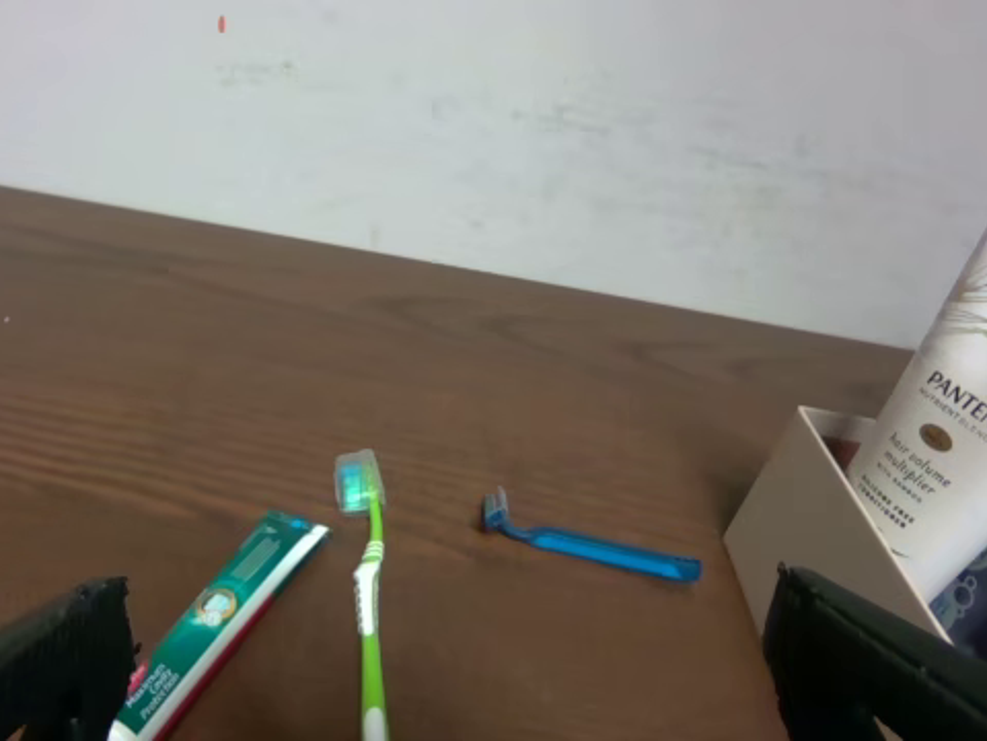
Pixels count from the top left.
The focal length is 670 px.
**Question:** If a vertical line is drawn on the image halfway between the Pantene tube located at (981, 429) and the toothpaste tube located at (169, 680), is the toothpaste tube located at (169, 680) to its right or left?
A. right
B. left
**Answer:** B. left

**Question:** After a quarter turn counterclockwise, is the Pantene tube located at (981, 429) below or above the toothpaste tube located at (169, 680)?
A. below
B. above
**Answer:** B. above

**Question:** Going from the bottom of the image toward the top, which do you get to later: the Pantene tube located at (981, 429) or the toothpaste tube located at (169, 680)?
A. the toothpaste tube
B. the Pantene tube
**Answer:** B. the Pantene tube

